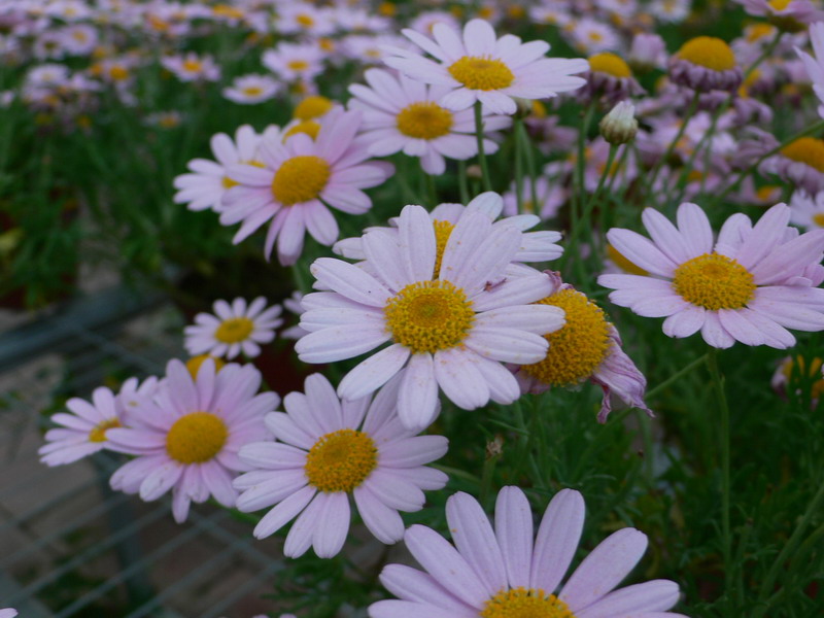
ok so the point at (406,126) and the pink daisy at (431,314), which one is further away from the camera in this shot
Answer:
The point at (406,126), I'd say.
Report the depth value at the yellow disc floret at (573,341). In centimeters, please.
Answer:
Its depth is about 20.6 centimeters.
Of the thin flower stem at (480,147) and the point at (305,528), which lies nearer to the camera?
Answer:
The point at (305,528).
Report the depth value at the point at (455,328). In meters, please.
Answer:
Roughly 0.208 meters.
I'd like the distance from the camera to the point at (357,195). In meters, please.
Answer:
Somewhere near 0.267 meters.
